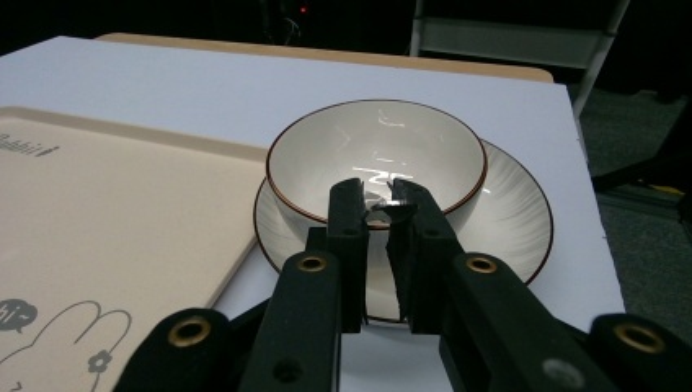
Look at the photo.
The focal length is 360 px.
How do the spot at pixel (44, 334) and the spot at pixel (532, 89) compare, which is closer to the camera? -> The spot at pixel (44, 334)
The plate at (514, 213) is less than 600 millimetres from camera, true? -> Yes
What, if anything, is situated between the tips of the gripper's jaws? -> A small, shiny, metallic-looking item
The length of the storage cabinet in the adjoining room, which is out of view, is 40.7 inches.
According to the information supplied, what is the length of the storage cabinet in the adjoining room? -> The storage cabinet is stated to be 40.7 inches long.
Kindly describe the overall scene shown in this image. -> A black gripper extends over a white table towards pale, dark-rimmed tableware, with one piece resting on top of another. To the left lies a beige tray decorated with a simple line drawing. The background is dark, with part of a light-coloured frame visible beyond the table.
From the camera, how far is the bowl at (376, 154)? -> ~270 millimetres
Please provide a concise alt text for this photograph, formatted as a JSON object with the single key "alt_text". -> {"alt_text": "A black robotic gripper in front of a white bowl with a brown rim, set on a matching dish beside a beige tray on a white table."}
